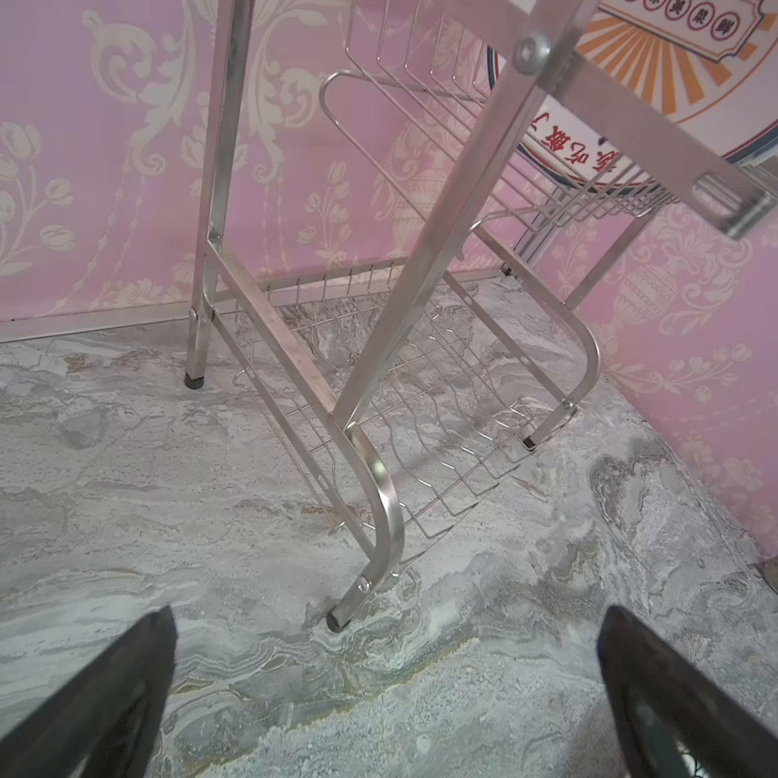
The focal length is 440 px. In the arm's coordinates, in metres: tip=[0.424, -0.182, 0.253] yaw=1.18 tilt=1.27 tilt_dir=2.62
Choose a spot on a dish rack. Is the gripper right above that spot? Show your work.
Dish rack: at (376, 358)
Where the gripper would land: (219, 765)
Gap right in the image ~ 0.011 m
Gap up in the image ~ 0.122 m
Image right, in the arm's axes = (cos(yaw), sin(yaw)) = (cos(1.18), sin(1.18)) = (0.381, 0.925)
Image up, in the arm's axes = (-sin(yaw), cos(yaw)) = (-0.925, 0.381)
Move = gap right * image right + gap up * image up = 0.011 * (0.381, 0.925) + 0.122 * (-0.925, 0.381) = (-0.109, 0.057) m
New position = tip + move = (0.424, -0.182) + (-0.109, 0.057) = (0.315, -0.125) m
Distance to move = sqrt((-0.109)**2 + 0.057**2) = 0.123 m
Lined up (within 0.02 m)? 0.123 >= 0.02, so no
